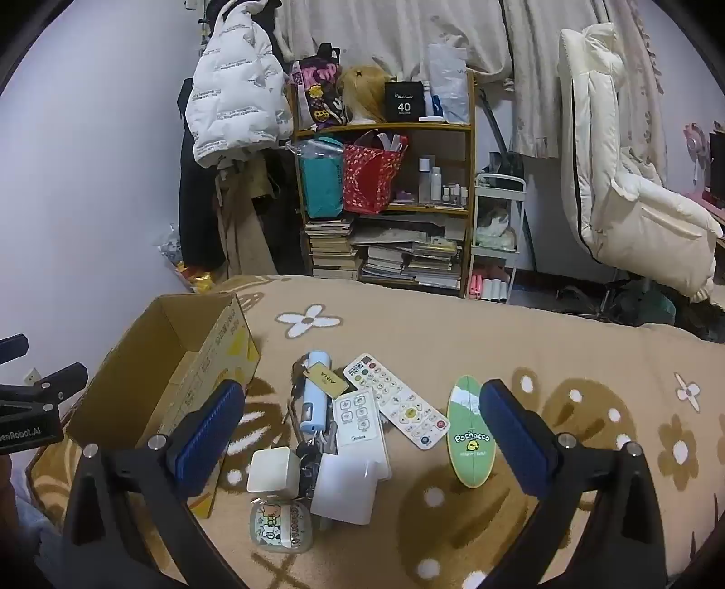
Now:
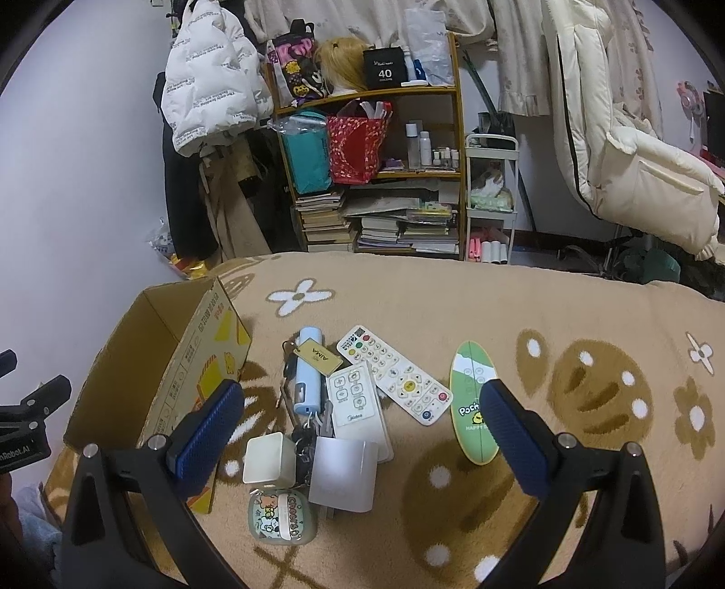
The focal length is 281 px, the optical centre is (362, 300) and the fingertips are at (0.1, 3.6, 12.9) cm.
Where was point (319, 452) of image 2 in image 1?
[323, 467]
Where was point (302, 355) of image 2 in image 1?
[311, 377]
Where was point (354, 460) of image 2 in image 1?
[356, 477]
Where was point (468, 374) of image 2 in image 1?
[465, 406]
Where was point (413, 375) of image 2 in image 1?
[414, 403]
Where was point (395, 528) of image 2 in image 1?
[390, 542]
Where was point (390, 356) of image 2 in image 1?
[394, 384]
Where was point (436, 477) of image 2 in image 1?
[430, 497]
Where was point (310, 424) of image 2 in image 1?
[314, 441]
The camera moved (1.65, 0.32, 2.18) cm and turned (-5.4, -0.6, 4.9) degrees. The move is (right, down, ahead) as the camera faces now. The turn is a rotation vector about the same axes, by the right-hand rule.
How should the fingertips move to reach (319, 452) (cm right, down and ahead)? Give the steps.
Match in image 1: (323, 467)
Lens distortion: too large to triangulate
Depth: about 20.4 cm
Right of the camera: about -3.5 cm
Down from the camera: about 12.5 cm
From the fingertips = (right, down, depth) - fingertips = (-3.5, 12.5, 20.4) - (0.1, 3.6, 12.9) = (-3.6, 8.9, 7.5) cm
Between the fingers? no
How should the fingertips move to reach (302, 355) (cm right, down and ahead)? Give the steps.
Match in image 1: (311, 377)
Lens distortion: small
With the camera's turn undone = (311, 377) rotated by (5.4, 0.6, -4.9) degrees = (321, 353)
Shift in x = 321 - 302 = 19 px
Pixels from centre = 321 - 362 = -41 px
Depth = (focal length * move right - pixels from centre * move ahead) / shift = (281 * 1.65 - (-41) * 2.18) / 19 = (463.65 - (-89.38)) / 19 = 553.03 / 19 = 29.1 cm
Right of the camera: about -6.4 cm
Down from the camera: about 5.9 cm
From the fingertips = (right, down, depth) - fingertips = (-6.4, 5.9, 29.1) - (0.1, 3.6, 12.9) = (-6.5, 2.3, 16.2) cm
Between the fingers? no
